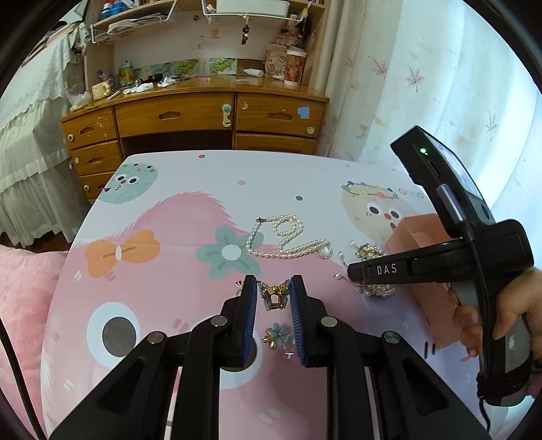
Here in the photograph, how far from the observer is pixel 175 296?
0.18 metres

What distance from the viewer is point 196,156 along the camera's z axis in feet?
1.17

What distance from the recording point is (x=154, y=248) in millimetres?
213

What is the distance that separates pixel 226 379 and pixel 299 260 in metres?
0.15

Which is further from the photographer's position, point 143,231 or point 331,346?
point 143,231

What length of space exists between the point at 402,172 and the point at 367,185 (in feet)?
0.64

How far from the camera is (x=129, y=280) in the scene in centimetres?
18.0

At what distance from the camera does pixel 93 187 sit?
0.76m

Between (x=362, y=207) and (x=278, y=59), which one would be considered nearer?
(x=362, y=207)

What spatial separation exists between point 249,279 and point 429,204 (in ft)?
1.49

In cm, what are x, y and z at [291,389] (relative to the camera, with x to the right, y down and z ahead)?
(1.8, 13.3, 13.5)

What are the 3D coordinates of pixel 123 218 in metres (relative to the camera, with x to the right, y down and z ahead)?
(-0.202, -0.015, 0.235)

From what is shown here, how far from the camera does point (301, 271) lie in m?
0.22

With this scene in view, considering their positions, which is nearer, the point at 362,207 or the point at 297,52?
the point at 362,207

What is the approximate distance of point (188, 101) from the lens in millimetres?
599

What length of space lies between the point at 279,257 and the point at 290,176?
16.8cm

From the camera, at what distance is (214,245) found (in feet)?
0.75

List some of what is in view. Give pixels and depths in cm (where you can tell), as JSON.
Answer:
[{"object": "pink cushion", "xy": [24, 305]}, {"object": "cartoon-printed table", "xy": [190, 190], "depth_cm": 28.8}, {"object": "blue flower clip", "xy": [276, 335], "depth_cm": 16.9}, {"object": "gold bow brooch", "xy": [275, 295], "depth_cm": 13.6}]
